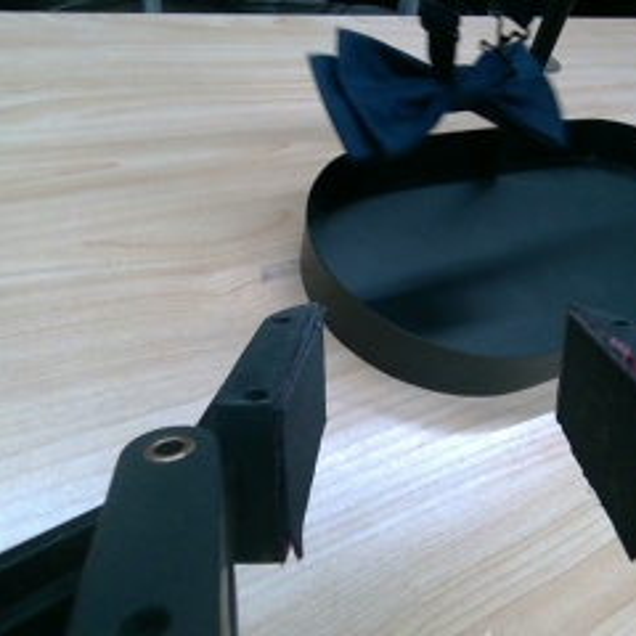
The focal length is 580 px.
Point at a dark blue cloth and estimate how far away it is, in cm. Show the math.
Location: (388, 99)
Endpoints: (321, 96), (543, 80)
Span in the image = sqrt((543 - 321)**2 + (96 - 80)**2) = 223 px
True span ~ 10.0 cm
Distance = focal length * true span / span in the image = 580 * 10.0 / 223 = 26.0 cm
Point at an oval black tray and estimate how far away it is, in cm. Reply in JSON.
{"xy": [473, 234], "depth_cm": 32.7}
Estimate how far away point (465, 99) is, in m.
0.25
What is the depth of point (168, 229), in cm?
28.1
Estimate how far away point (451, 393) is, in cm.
25.3
